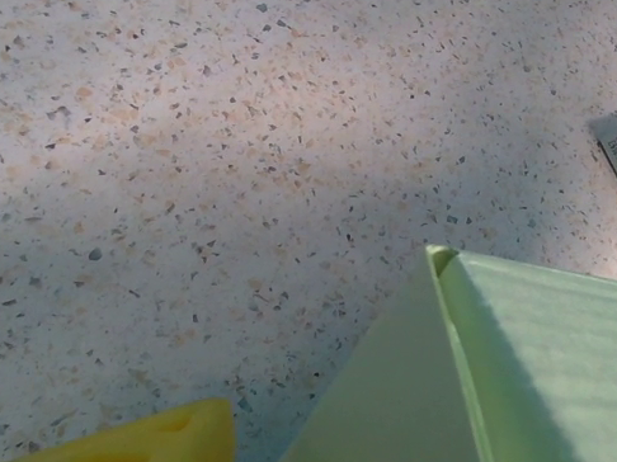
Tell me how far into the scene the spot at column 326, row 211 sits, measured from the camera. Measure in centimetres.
16.5

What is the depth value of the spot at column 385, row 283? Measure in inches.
6.4

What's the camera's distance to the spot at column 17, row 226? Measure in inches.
5.1

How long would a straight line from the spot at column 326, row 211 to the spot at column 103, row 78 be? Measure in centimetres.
8.0

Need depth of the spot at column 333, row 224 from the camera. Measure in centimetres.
16.5

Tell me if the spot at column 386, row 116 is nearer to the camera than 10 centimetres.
no

